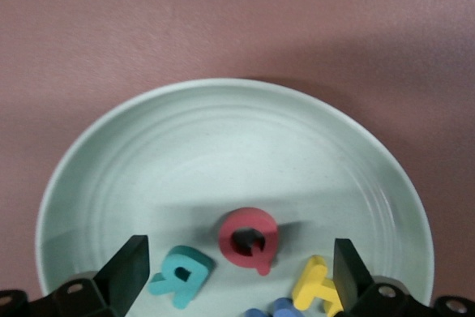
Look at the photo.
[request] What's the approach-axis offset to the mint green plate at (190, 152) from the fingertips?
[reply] 0.7 cm.
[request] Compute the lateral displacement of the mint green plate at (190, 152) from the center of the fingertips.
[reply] 2.8 cm left.
